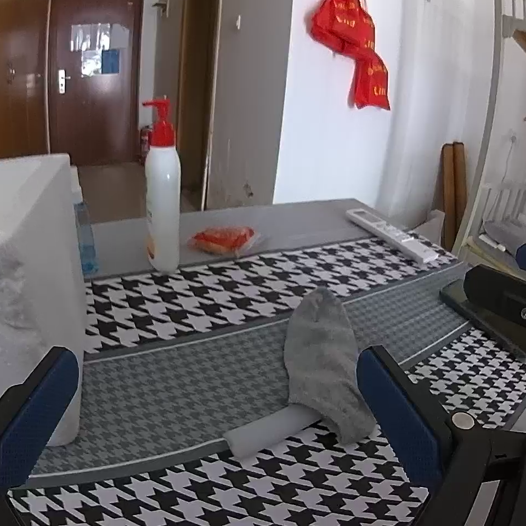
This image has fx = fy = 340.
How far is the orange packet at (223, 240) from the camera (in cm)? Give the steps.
Actual size ~ 8.8 cm
Edge pixels: (188, 242), (253, 239)
Size in the image = sqrt((253 - 188)**2 + (242 - 239)**2) = 65 px
Depth = focal length * actual size / size in the image = 340 * 8.8 / 65 = 46.0 cm
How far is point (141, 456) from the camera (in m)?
0.20
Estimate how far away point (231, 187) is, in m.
1.95
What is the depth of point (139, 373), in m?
0.27
